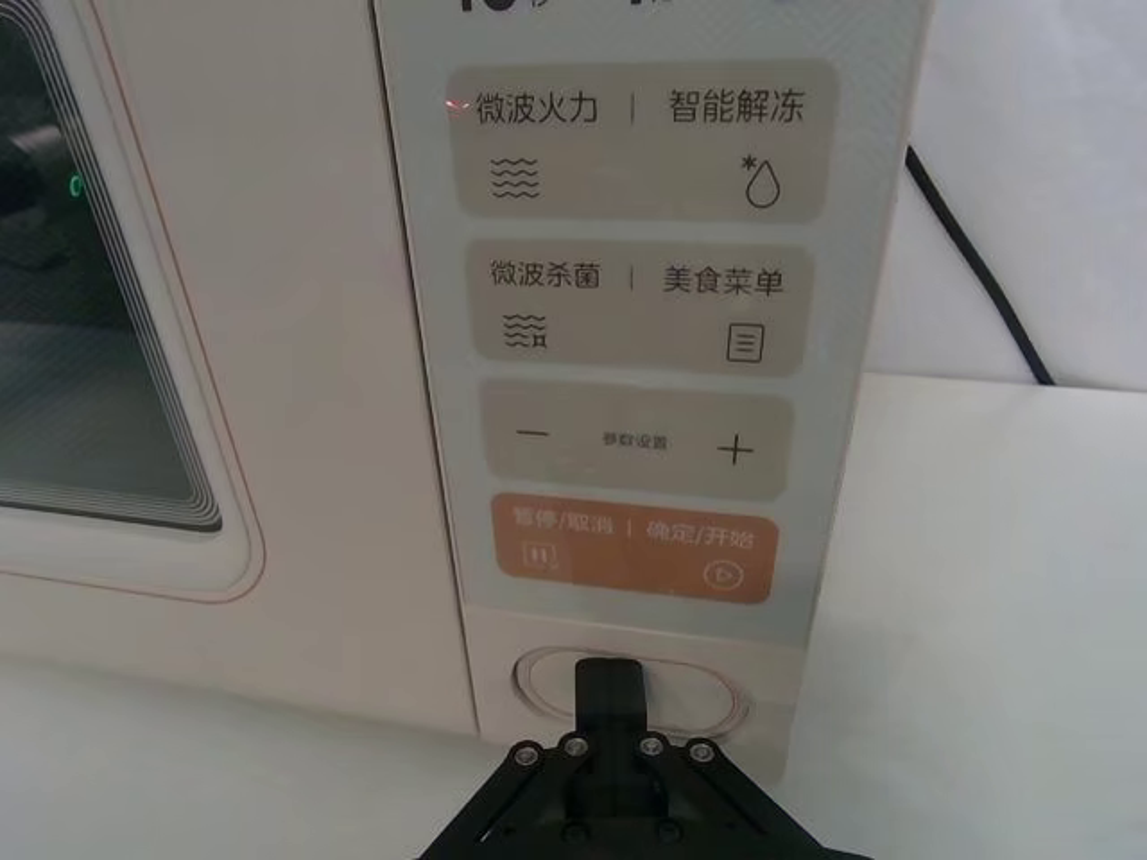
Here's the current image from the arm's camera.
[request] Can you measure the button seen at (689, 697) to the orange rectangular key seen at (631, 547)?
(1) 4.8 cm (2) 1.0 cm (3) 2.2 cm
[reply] 1
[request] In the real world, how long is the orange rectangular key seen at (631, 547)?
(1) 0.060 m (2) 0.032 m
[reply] 1
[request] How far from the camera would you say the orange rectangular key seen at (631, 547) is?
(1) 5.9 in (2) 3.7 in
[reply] 1
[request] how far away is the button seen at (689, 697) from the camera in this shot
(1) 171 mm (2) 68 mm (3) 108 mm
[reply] 1
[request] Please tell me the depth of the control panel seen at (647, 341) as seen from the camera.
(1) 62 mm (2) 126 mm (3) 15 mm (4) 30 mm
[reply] 2
